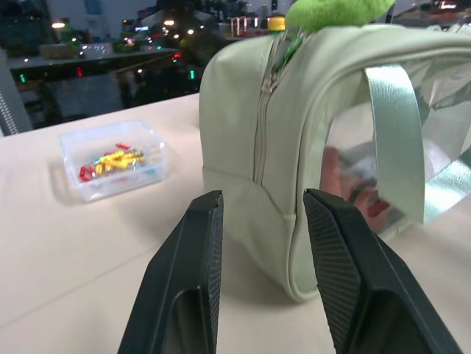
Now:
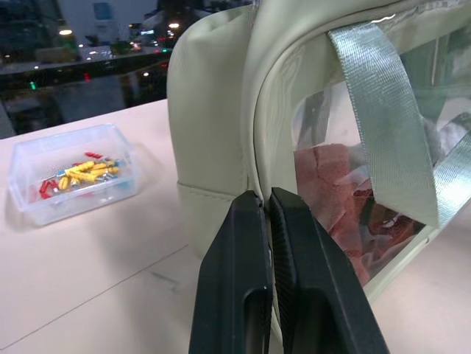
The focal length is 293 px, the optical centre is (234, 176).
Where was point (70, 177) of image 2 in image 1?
[104, 164]
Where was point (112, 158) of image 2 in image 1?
[138, 149]
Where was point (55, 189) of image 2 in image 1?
[93, 174]
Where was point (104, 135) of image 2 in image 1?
[130, 129]
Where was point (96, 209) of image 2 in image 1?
[130, 190]
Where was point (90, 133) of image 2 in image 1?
[117, 126]
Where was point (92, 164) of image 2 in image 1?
[122, 154]
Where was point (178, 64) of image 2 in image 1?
[232, 81]
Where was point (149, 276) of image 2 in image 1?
hidden
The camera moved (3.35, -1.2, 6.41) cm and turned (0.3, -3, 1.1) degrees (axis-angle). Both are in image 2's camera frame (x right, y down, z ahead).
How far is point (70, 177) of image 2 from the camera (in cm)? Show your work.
Same point in image 1: (104, 164)
Lens distortion: small
Corrected for the turn = (104, 164) rotated by (-0.3, 3, -1.1) degrees = (122, 168)
Parallax in x = 122 - 70 = 52 px
Pixels from centre = 122 - 234 = -112 px
Depth = (focal length * move right - pixels from centre * move ahead) / parallax = (293 * 3.35 - (-112) * 6.41) / 52 = (981.55 - (-717.92)) / 52 = 1699.47 / 52 = 32.7 cm
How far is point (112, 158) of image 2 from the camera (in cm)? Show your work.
Same point in image 1: (138, 149)
Lens distortion: small
Corrected for the turn = (138, 149) rotated by (-0.3, 3, -1.1) degrees = (154, 153)
Parallax in x = 154 - 112 = 42 px
Pixels from centre = 154 - 234 = -80 px
Depth = (focal length * move right - pixels from centre * move ahead) / parallax = (293 * 3.35 - (-80) * 6.41) / 42 = (981.55 - (-512.8)) / 42 = 1494.35 / 42 = 35.6 cm
